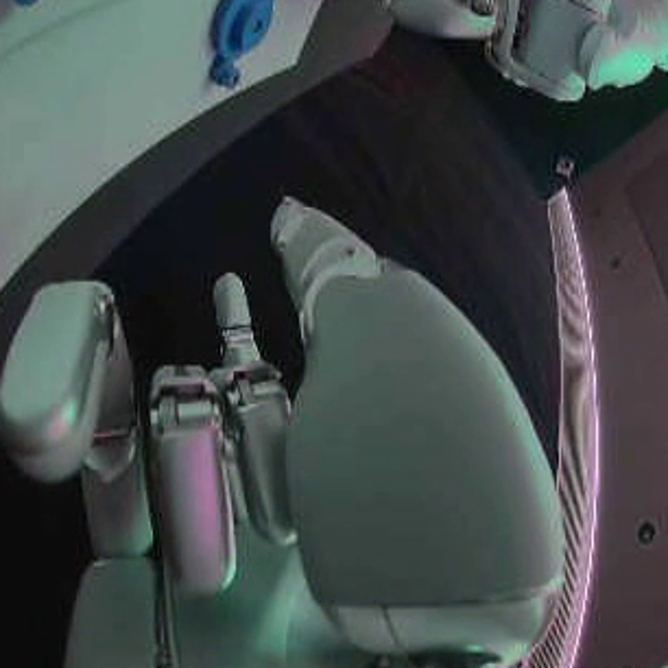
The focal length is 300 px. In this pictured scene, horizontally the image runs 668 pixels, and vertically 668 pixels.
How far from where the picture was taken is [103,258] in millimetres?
222

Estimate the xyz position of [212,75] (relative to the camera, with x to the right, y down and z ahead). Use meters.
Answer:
(-0.096, -0.171, 0.192)

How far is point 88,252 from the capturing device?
0.20 m

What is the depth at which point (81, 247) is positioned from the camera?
0.604ft

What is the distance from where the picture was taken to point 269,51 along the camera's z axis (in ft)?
0.81

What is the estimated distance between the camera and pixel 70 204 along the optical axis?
0.455 ft

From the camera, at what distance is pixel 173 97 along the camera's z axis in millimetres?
174

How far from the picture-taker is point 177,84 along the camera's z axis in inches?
6.64

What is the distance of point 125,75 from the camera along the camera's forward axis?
120 millimetres

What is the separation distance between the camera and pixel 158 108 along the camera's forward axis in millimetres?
167
